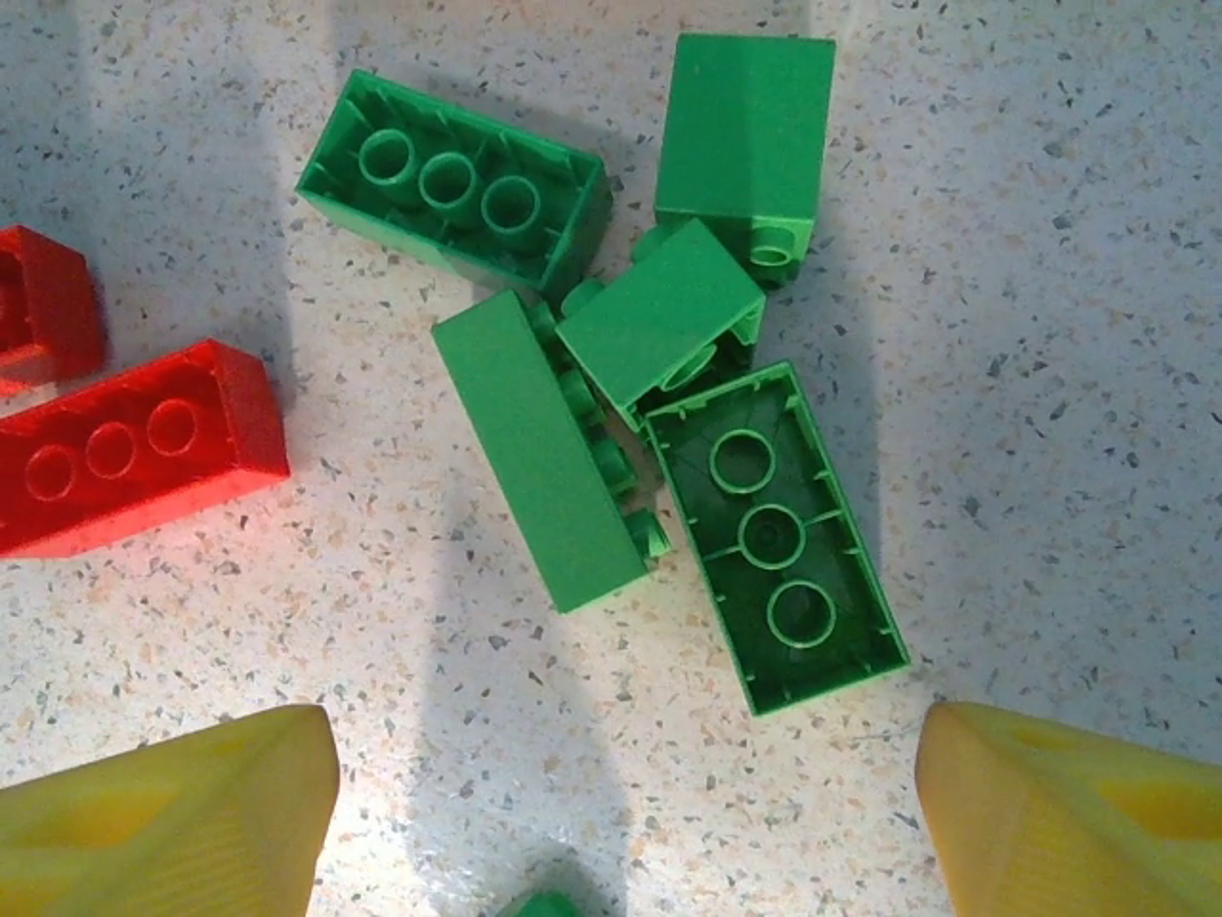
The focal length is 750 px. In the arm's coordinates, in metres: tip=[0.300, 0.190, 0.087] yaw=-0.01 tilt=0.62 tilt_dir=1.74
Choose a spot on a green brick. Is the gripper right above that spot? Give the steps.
Green brick: pixel (804, 612)
Where the gripper would land: (665, 671)
Error right in the image ≈ 0.029 m
Error up in the image ≈ 0.014 m
Image right, in the arm's axes = (cos(yaw), sin(yaw)) = (cos(-0.01), sin(-0.01)) = (1.000, -0.010)
Image up, in the arm's axes = (-sin(yaw), cos(yaw)) = (0.010, 1.000)
Move = error right × image right + error up × image up = 0.029 × (1.000, -0.010) + 0.014 × (0.010, 1.000) = (0.029, 0.014) m
New position = tip + move = (0.300, 0.190) + (0.029, 0.014) = (0.329, 0.204) m
Distance to move = √(0.029² + 0.014²) = 0.032 m
Lined up (within 0.02 m)? 0.032 ≥ 0.02, so no
